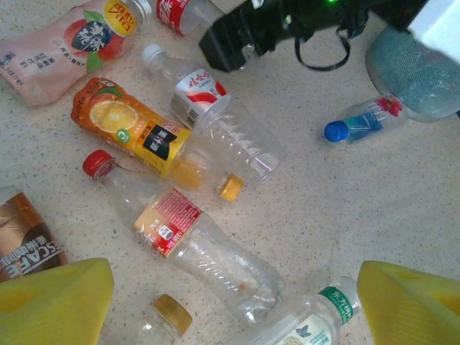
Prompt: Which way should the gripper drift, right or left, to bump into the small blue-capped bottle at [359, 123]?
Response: right

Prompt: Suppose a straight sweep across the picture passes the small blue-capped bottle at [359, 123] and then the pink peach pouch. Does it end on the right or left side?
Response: left

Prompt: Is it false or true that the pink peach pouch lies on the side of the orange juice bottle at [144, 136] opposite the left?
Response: false

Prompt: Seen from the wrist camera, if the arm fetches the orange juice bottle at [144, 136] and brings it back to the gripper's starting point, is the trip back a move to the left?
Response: no

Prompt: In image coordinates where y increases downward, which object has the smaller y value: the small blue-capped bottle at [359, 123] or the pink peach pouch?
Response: the pink peach pouch

